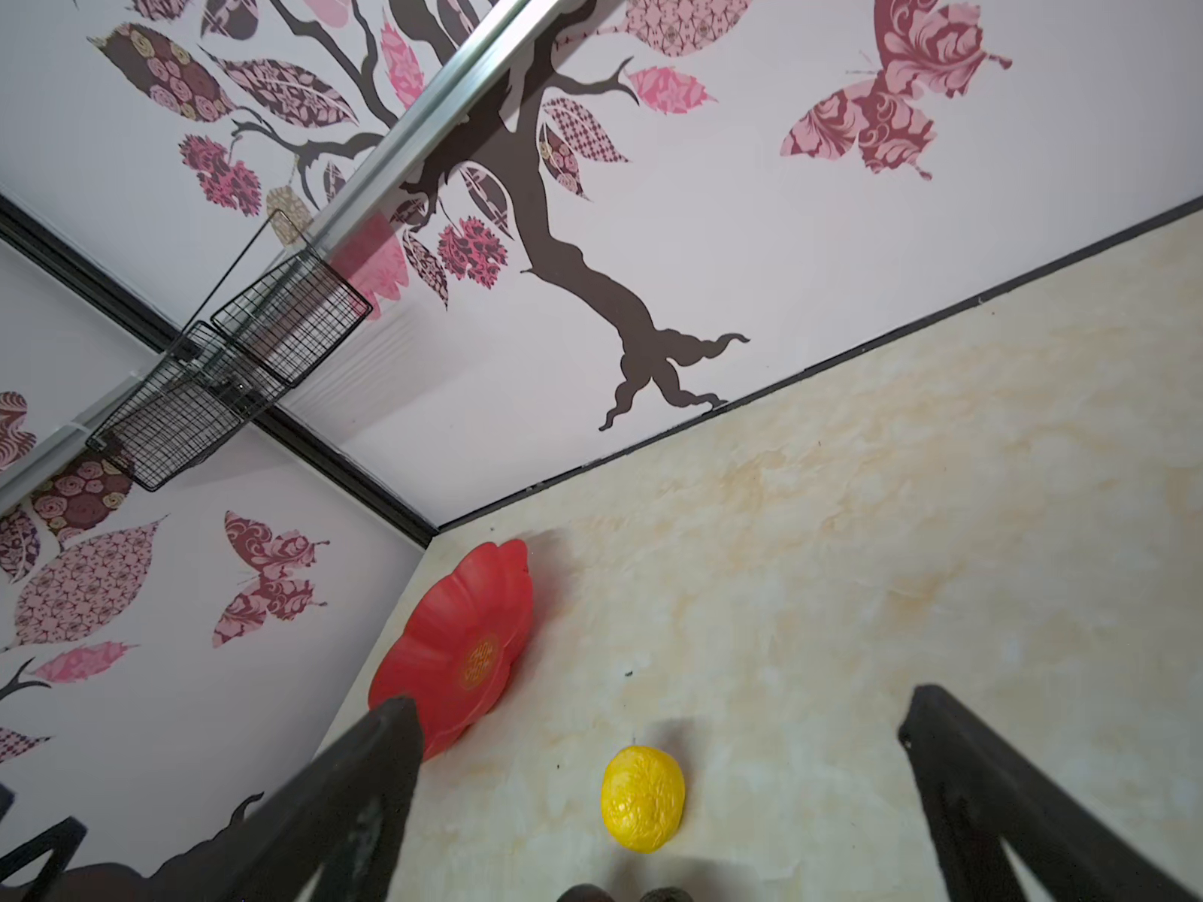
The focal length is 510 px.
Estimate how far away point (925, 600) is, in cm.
34.5
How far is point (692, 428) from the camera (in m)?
0.653
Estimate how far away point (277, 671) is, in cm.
72.7
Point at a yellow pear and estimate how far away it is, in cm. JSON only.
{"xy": [643, 796], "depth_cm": 32.7}
